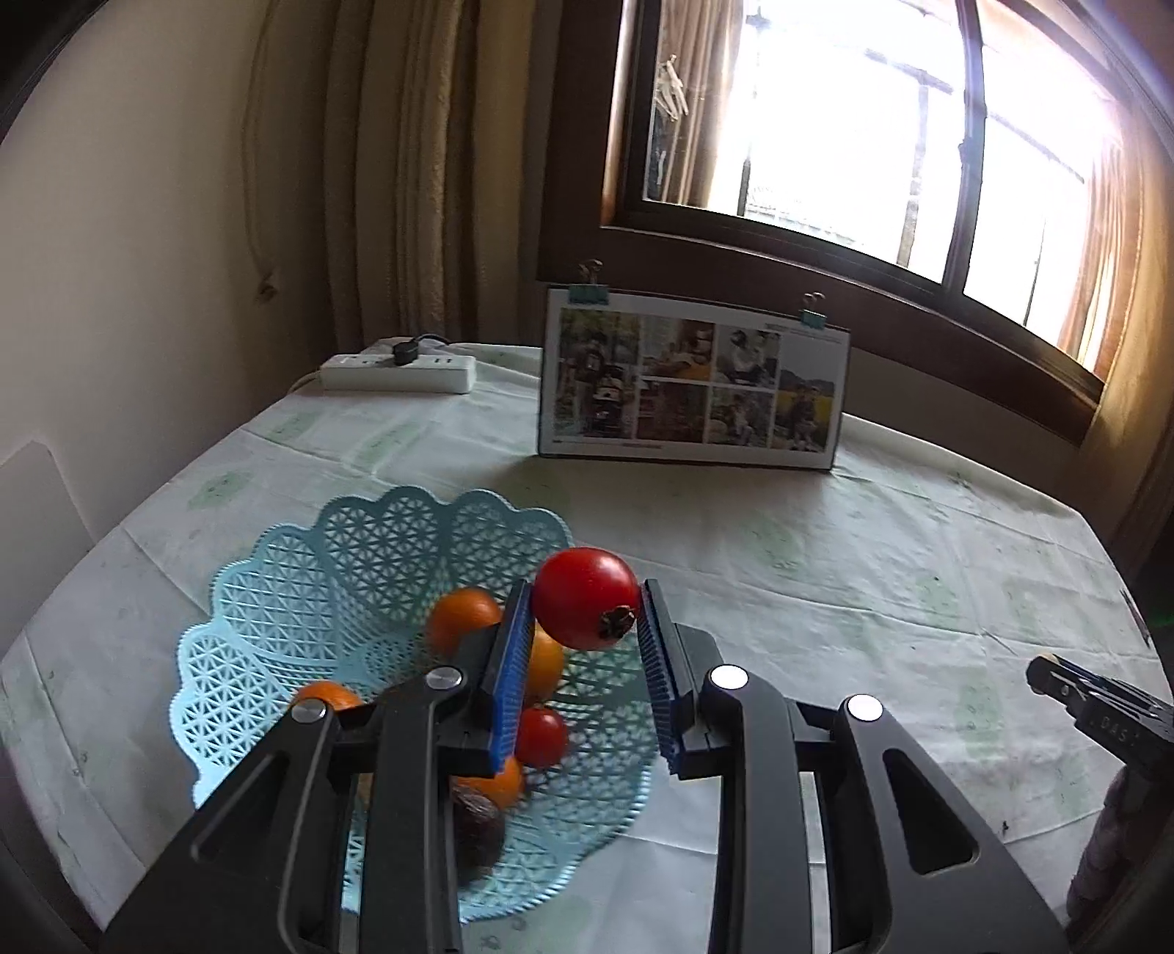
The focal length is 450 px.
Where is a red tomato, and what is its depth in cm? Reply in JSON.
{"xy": [585, 591], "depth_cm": 10.7}
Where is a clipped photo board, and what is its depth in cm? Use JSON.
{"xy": [642, 376], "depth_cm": 36.9}
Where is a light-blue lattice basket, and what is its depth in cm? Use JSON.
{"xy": [336, 601], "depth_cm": 21.5}
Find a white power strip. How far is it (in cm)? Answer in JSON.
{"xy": [348, 372], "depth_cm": 45.5}
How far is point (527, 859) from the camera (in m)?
0.114
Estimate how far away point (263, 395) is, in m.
0.657
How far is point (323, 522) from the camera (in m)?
0.218
